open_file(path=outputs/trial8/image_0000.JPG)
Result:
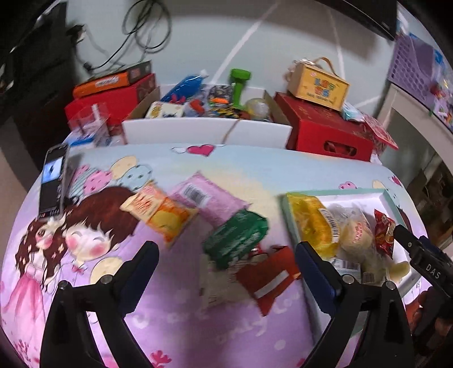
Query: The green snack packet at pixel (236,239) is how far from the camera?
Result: The green snack packet at pixel (236,239) sits about 184 mm away.
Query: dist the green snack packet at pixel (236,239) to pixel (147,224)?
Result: Around 113 mm, point to point.
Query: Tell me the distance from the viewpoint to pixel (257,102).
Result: Around 423 mm.
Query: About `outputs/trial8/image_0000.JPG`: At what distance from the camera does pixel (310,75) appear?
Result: The depth is 421 mm.
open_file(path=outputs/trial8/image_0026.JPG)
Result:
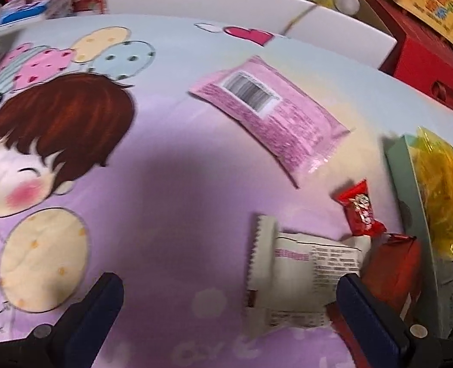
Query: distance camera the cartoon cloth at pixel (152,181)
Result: Roughly 157 mm from the viewpoint.
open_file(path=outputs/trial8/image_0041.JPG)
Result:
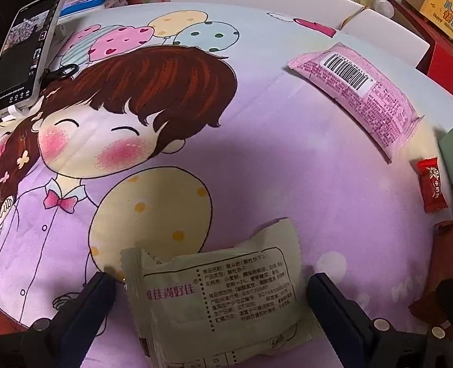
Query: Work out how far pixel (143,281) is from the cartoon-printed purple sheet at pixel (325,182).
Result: roughly 112 mm
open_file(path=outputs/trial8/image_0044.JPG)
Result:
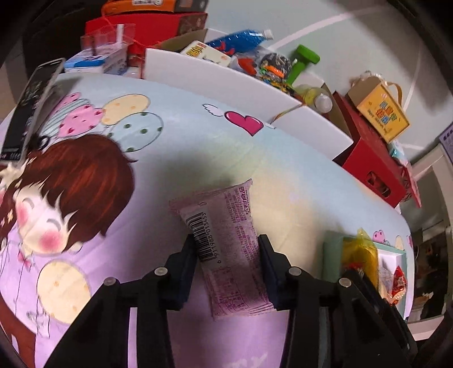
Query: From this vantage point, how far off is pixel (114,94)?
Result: About 173 mm from the camera.
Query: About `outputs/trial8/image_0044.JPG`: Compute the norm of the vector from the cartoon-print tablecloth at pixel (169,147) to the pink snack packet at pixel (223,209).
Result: It's about 96 mm.
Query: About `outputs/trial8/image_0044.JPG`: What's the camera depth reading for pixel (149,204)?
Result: It's roughly 137 mm from the lens.
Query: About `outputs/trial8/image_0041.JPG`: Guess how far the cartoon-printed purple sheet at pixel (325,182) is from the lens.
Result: 133 mm from the camera.
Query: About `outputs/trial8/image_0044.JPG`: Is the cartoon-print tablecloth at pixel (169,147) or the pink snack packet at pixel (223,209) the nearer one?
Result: The pink snack packet is nearer the lens.
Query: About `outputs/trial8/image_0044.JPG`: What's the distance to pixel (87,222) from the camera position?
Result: It's about 110 mm away.
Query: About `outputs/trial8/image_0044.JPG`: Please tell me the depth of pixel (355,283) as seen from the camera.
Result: 99 mm from the camera.
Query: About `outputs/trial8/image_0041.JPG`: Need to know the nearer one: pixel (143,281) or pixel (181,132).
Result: Pixel (143,281) is closer to the camera.
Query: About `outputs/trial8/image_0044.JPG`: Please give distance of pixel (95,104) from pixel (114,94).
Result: Roughly 31 mm.
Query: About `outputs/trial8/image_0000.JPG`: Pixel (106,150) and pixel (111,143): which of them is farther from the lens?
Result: I think pixel (111,143).
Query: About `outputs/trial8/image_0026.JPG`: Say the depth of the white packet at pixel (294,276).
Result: Somewhere near 128 mm.
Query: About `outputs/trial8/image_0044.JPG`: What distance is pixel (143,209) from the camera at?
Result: 134 mm or so.
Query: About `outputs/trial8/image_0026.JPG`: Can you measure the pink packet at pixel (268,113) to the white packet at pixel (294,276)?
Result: That's roughly 100 mm.
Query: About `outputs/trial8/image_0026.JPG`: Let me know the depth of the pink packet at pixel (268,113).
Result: 164 mm.
